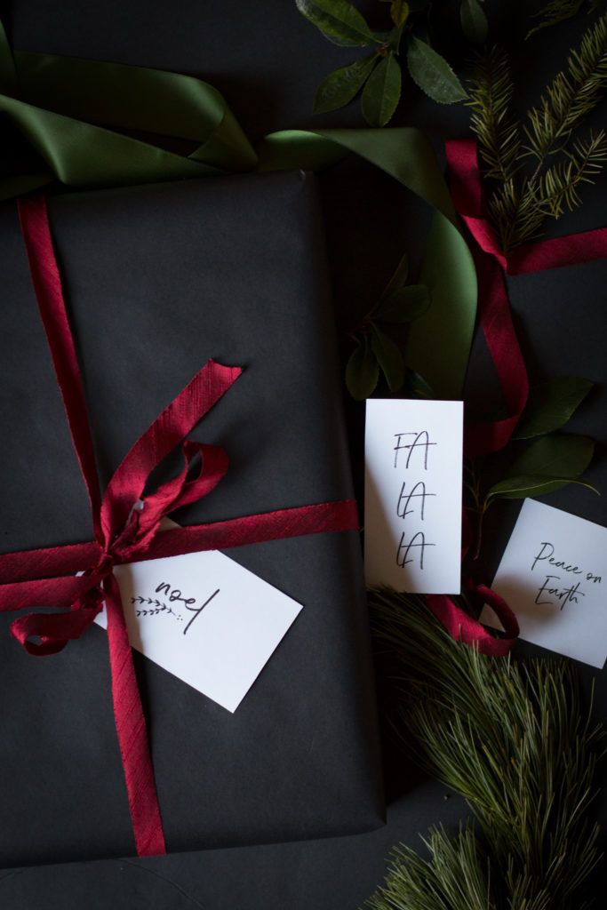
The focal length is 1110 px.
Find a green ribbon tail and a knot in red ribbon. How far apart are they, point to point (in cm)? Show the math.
Green ribbon tail: pixel (443, 242), depth ~ 53.3 cm
Knot in red ribbon: pixel (131, 519), depth ~ 48.8 cm
Difference across the image ~ 19.3 cm
Depth difference = 53.3 - 48.8 = 4.5 cm
Total distance = sqrt(difference across the image**2 + depth difference**2) = sqrt(19.3**2 + 4.5**2) = 19.8 cm
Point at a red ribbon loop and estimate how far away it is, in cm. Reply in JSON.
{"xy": [472, 626], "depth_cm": 51.4}
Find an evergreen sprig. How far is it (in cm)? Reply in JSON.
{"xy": [495, 115], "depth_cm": 53.3}
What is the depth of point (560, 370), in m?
0.544
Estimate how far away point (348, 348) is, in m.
0.544
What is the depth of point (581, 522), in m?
0.541
